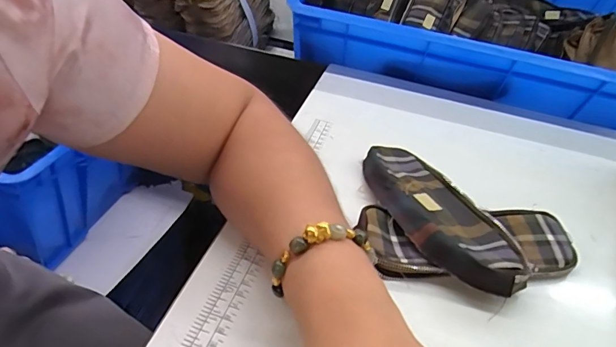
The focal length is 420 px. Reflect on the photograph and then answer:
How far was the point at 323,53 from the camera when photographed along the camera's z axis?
0.626m

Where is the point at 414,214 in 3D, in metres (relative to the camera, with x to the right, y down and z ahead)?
(0.089, 0.034, 0.345)

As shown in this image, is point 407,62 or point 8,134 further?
point 407,62

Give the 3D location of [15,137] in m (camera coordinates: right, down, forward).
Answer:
(-0.158, -0.019, 0.225)

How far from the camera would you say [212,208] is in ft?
3.346

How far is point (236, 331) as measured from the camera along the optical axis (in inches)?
10.54

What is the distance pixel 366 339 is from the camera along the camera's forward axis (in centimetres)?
19.9

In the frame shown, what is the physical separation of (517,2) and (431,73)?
0.267 metres

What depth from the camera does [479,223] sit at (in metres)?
0.354

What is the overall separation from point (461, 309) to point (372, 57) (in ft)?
1.311

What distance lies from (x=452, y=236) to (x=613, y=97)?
38.5cm

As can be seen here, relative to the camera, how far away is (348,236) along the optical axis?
0.835ft

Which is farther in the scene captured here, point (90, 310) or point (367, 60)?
point (367, 60)

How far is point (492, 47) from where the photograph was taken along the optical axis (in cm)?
53.6

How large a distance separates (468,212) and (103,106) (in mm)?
298

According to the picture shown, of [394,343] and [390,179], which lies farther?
[390,179]

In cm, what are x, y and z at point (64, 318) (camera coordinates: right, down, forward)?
(-21.3, 12.7, 36.4)

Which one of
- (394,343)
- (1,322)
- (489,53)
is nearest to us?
(394,343)

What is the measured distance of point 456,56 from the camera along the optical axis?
0.562 meters

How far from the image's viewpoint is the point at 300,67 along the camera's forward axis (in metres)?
0.630

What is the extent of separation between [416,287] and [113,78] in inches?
9.97

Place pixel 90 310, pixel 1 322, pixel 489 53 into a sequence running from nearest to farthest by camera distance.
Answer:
pixel 1 322, pixel 90 310, pixel 489 53

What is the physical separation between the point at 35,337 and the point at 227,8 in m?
0.500
